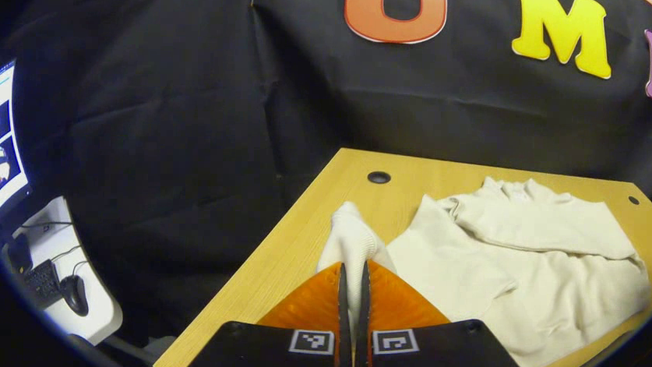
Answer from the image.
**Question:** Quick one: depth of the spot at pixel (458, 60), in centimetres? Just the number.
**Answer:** 45.5

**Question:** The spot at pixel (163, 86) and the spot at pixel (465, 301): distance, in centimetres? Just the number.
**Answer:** 74.4

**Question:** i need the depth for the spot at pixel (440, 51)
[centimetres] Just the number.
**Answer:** 46.2

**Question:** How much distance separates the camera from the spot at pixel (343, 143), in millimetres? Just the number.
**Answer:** 713

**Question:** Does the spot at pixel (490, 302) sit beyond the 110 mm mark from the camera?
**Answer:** Yep.

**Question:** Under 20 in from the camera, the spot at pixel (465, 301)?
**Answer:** Yep.

